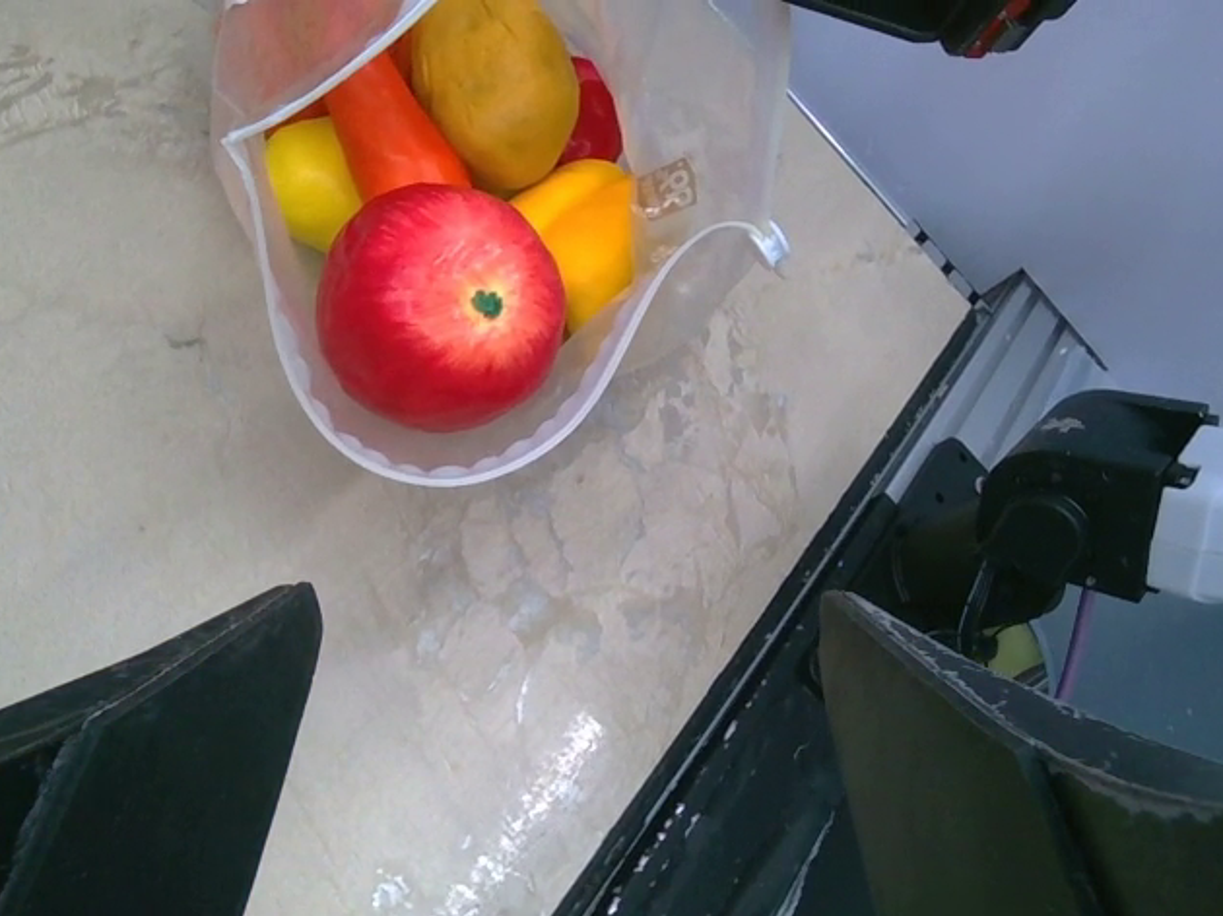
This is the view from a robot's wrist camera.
Please compute the straight-line distance between the red apple at (439, 295) and the red fake food at (598, 136).
(a) 0.14 metres
(b) 0.59 metres
(c) 0.07 metres
(d) 0.29 metres
a
Any idea how wide the red apple at (439, 295) is?
(a) 0.03 metres
(b) 0.07 metres
b
ok so the red apple at (439, 295) and the yellow pepper at (575, 204), which one is further away from the camera in this shot
(a) the red apple
(b) the yellow pepper
b
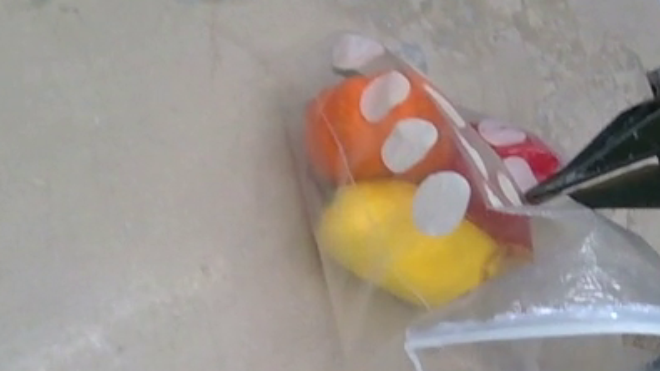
Please compute the straight-line distance between the bag at (510, 306) and the orange pumpkin at (378, 129).
(a) 0.13 metres
(b) 0.23 metres
a
Any idea how wide the orange pumpkin at (378, 129) is?
(a) 0.08 metres
(b) 0.05 metres
b
ok so the yellow fruit and the bag, which one is further away from the camera in this shot
(a) the bag
(b) the yellow fruit
b
